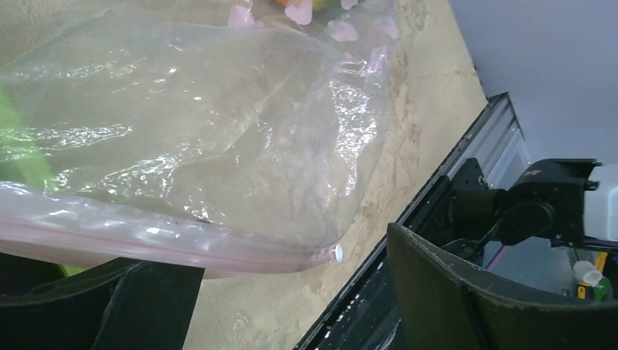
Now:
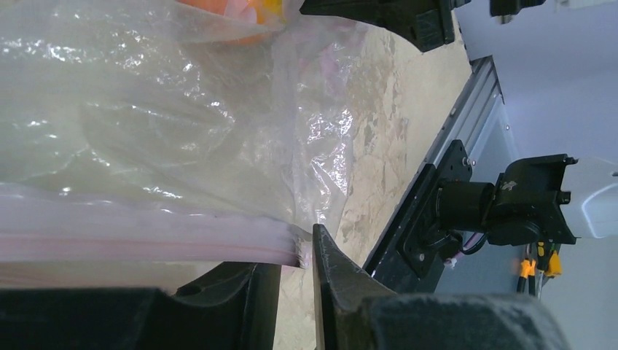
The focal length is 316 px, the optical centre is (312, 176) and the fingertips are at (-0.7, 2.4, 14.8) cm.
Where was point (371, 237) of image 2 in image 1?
[379, 227]
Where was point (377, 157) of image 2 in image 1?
[387, 152]
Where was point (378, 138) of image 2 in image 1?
[390, 135]
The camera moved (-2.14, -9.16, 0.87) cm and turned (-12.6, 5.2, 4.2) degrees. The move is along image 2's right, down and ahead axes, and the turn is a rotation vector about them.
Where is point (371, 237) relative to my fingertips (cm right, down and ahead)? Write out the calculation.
Same point in image 1: (379, 227)
Lens distortion: small
Without the rotation = (379, 227) rotated by (12.6, -5.2, -4.2) degrees = (350, 153)
Parallax in y = 153 - 237 = -84 px
Pixels from centre = 153 - 176 = -23 px
Depth = (focal length · move down - pixels from centre · move ahead) / parallax = (316 · (-9.16) - (-23) · 0.87) / (-84) = (-2894.56 - (-20.01)) / (-84) = -2874.55 / (-84) = 34.2 cm
Right of the camera = (x - centre x) · depth / focal length = (371 - 312) · 34.2 / 316 = 6.4 cm
Down from the camera = (y - centre y) · depth / focal length = (237 - 176) · 34.2 / 316 = 6.6 cm
Offset = (right, down, depth) - fingertips = (6.4, 6.6, 34.2) - (-0.7, 2.4, 14.8) = (7.1, 4.2, 19.4) cm
Is that point where the fingertips would close? no
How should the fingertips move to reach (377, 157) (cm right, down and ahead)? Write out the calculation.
Same point in image 1: (387, 152)
Lens distortion: small
Without the rotation = (387, 152) rotated by (12.6, -5.2, -4.2) degrees = (355, 76)
Parallax in y = 76 - 157 = -81 px
Pixels from centre = 76 - 176 = -100 px
Depth = (focal length · move down - pixels from centre · move ahead) / parallax = (316 · (-9.16) - (-100) · 0.87) / (-81) = (-2894.56 - (-87)) / (-81) = -2807.56 / (-81) = 34.7 cm
Right of the camera = (x - centre x) · depth / focal length = (377 - 312) · 34.7 / 316 = 7.1 cm
Down from the camera = (y - centre y) · depth / focal length = (157 - 176) · 34.7 / 316 = -2.1 cm
Offset = (right, down, depth) - fingertips = (7.1, -2.1, 34.7) - (-0.7, 2.4, 14.8) = (7.8, -4.5, 19.9) cm
Is that point where the fingertips would close? no
